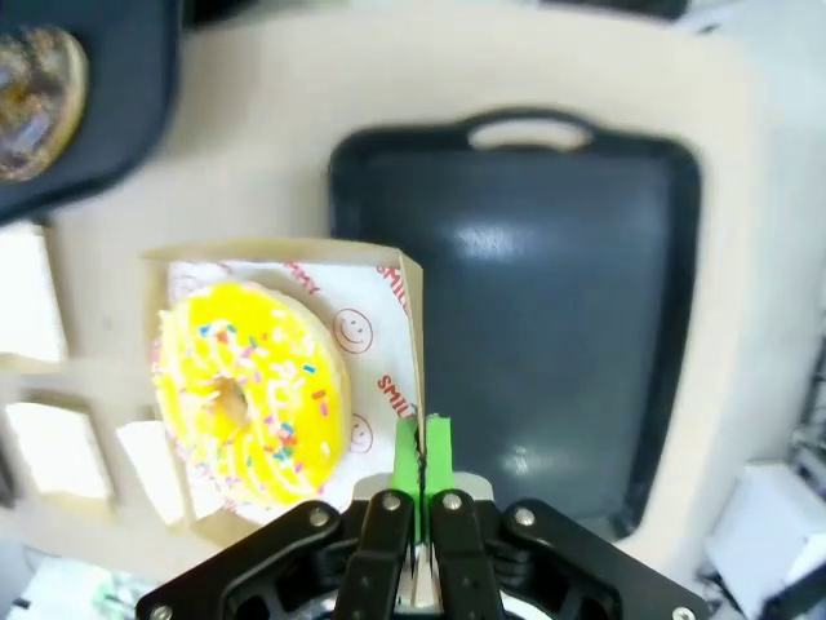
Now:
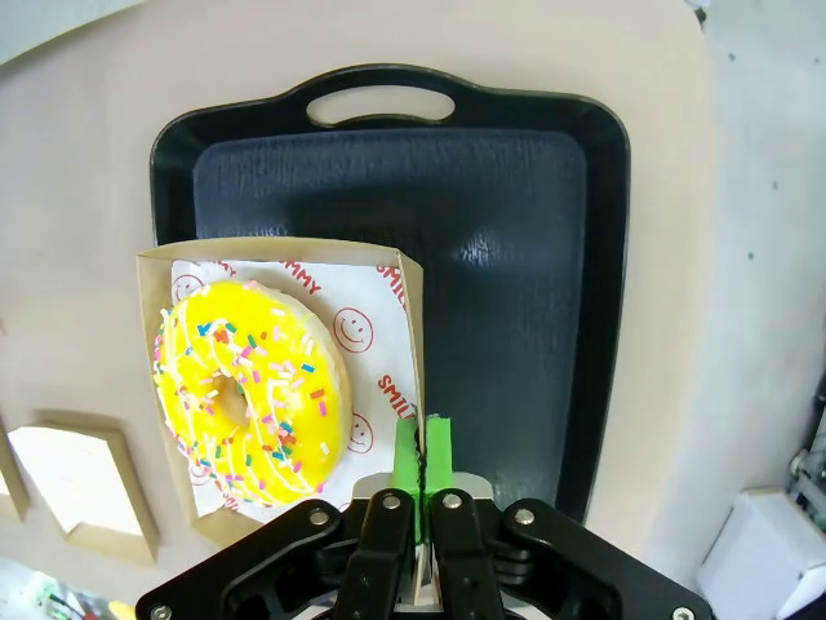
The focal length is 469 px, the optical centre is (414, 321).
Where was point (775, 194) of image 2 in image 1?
[774, 185]
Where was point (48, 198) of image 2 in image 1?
[181, 196]
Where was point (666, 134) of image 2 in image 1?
[724, 162]
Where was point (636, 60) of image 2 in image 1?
[705, 103]
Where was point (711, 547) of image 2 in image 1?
[719, 517]
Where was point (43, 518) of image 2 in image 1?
[136, 514]
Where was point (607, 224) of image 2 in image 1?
[686, 232]
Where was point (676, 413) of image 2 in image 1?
[725, 377]
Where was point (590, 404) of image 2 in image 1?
[669, 369]
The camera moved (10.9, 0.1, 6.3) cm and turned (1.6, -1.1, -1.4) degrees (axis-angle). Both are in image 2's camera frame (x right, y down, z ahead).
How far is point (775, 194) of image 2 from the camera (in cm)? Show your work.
Match in image 1: (774, 185)
Lens distortion: too large to triangulate
Depth by eye ≈ 103.3 cm
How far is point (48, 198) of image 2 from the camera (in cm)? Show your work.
Match in image 1: (181, 196)
Lens distortion: too large to triangulate
Depth by eye ≈ 27.9 cm
